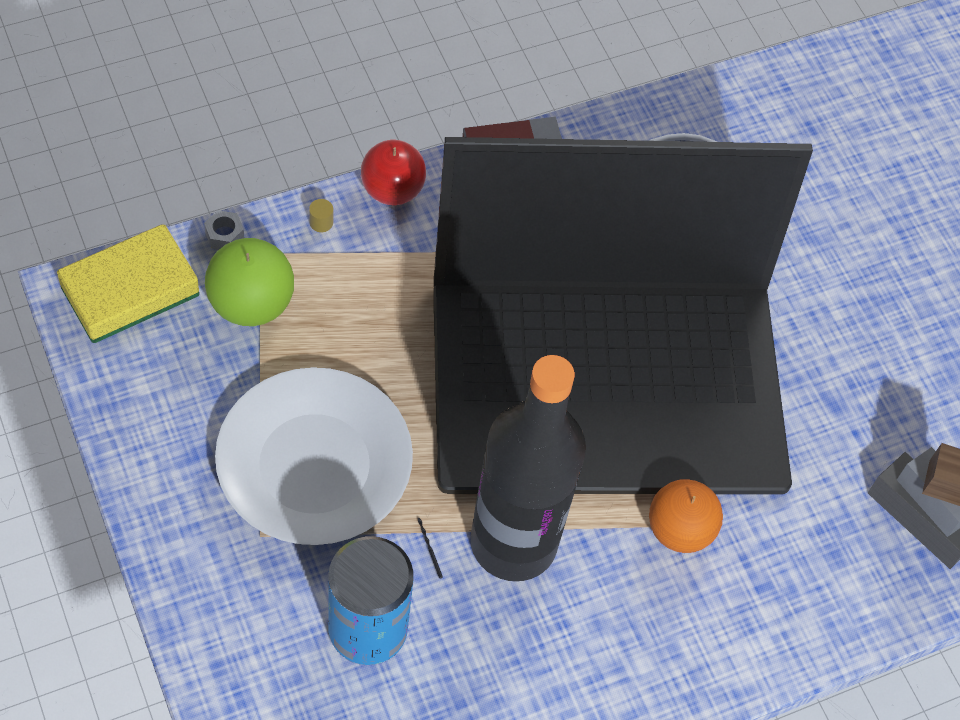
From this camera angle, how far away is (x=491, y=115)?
99.62 inches

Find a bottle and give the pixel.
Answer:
[529,477]

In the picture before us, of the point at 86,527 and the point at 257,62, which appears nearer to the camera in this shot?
the point at 86,527

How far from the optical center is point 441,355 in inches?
62.20

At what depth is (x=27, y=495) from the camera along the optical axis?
2.19 m

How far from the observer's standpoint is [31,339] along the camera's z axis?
229.8cm

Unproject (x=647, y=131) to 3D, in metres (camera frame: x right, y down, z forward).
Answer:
(0.165, -0.226, 1.736)

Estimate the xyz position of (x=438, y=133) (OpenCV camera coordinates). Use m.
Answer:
(-0.059, -0.323, 2.508)

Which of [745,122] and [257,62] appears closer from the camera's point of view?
[745,122]

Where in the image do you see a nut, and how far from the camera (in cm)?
(223, 222), 163.9 cm

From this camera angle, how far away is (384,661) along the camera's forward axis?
56.99 inches

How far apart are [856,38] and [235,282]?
714 millimetres

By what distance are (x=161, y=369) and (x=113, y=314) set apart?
0.06 metres

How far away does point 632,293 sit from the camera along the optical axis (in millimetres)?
1627

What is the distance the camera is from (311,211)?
163.3cm

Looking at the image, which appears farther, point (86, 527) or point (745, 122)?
point (86, 527)

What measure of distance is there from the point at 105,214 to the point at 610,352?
1.04m

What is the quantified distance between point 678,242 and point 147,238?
1.578 feet

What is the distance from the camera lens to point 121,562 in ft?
4.85
